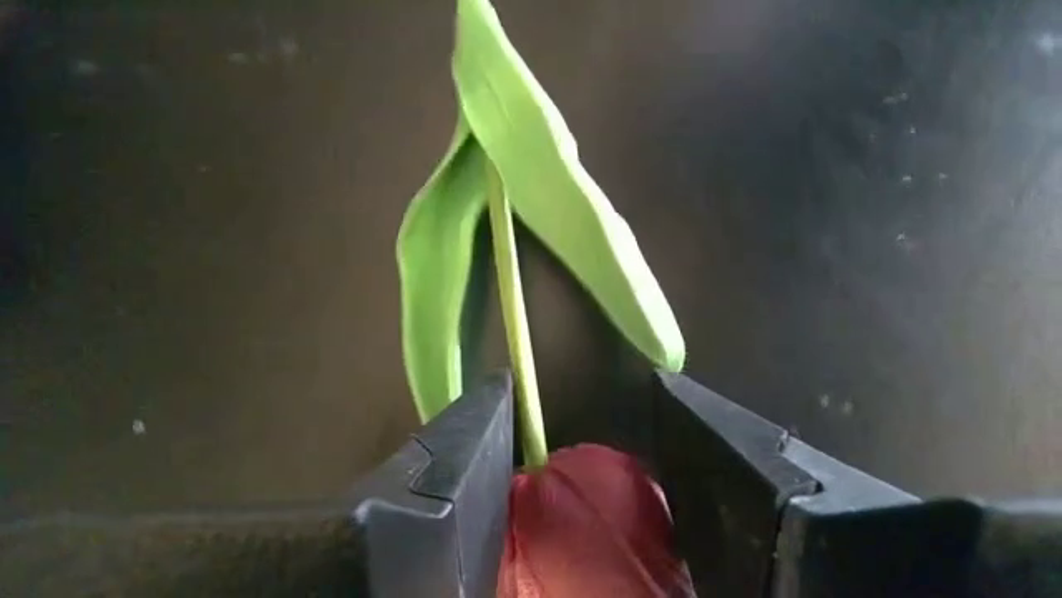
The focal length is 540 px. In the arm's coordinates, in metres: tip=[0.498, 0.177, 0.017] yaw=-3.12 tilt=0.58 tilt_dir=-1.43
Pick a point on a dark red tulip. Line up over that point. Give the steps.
Dark red tulip: pixel (591, 534)
Spot straight below the gripper: (594, 392)
Error right in the picture ≈ -0.001 m
Error up in the picture ≈ -0.022 m
Picture right, in the arm's axes = (cos(yaw), sin(yaw)) = (cos(-3.12), sin(-3.12)) = (-1.000, -0.022)
Picture up, in the arm's axes = (-sin(yaw), cos(yaw)) = (0.022, -1.000)
Move = error right × picture right + error up × picture up = -0.001 × (-1.000, -0.022) + (-0.022) × (0.022, -1.000) = (0.001, 0.022) m
Goal = tip + move = (0.498, 0.177) + (0.001, 0.022) = (0.499, 0.199) m
Length of the move = √(0.001² + 0.022²) = 0.022 m
Already lined up (within 0.02 m)? 0.022 ≥ 0.02, so no
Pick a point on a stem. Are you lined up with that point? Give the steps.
Stem: pixel (510, 291)
Spot straight below the gripper: (594, 392)
Error right in the picture ≈ -0.017 m
Error up in the picture ≈ 0.019 m
Picture right, in the arm's axes = (cos(yaw), sin(yaw)) = (cos(-3.12), sin(-3.12)) = (-1.000, -0.022)
Picture up, in the arm's axes = (-sin(yaw), cos(yaw)) = (0.022, -1.000)
Move = error right × picture right + error up × picture up = -0.017 × (-1.000, -0.022) + 0.019 × (0.022, -1.000) = (0.017, -0.019) m
Goal = tip + move = (0.498, 0.177) + (0.017, -0.019) = (0.515, 0.158) m
Length of the move = √(0.017² + (-0.019)²) = 0.025 m
Lined up (within 0.02 m)? 0.025 ≥ 0.02, so no
